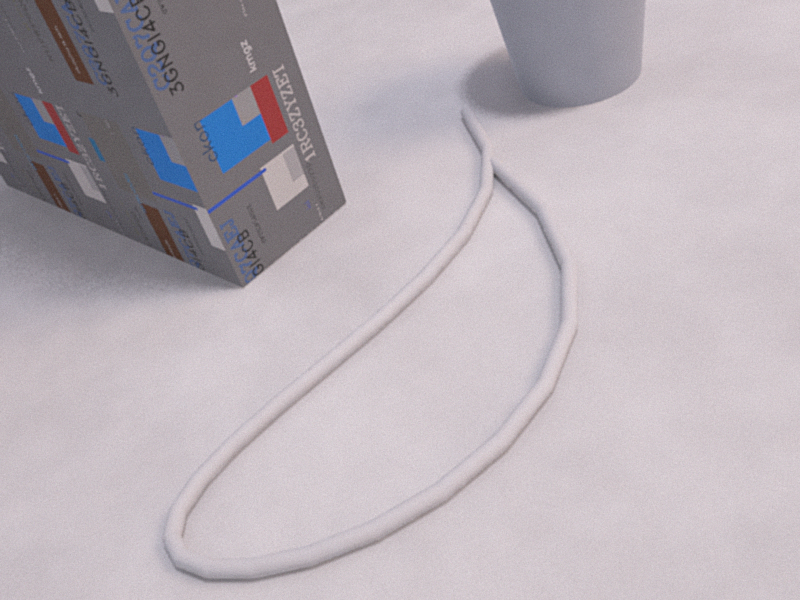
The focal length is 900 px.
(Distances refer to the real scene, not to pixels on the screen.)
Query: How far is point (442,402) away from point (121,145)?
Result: 15.0 centimetres
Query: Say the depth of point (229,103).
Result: 29.8 centimetres
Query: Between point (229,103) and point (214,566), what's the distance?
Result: 15.0 centimetres
